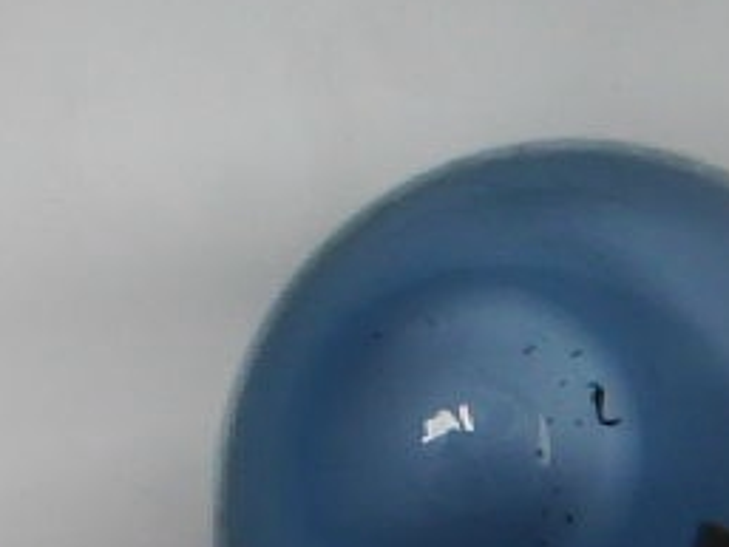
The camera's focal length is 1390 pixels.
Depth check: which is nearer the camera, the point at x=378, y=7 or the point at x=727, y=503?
the point at x=727, y=503
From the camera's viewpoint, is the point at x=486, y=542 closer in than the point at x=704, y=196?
No.
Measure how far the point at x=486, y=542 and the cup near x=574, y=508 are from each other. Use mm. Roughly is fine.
About 15 millimetres, straight-line.
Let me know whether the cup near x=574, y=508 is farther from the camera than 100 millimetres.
Yes.
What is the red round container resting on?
It's blue, on a pale surface.
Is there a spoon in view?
No, there is no spoon in view.
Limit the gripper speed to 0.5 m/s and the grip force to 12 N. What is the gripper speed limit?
0.5 m/s
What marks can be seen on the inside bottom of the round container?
Scattered dark specks and a curved black bit.
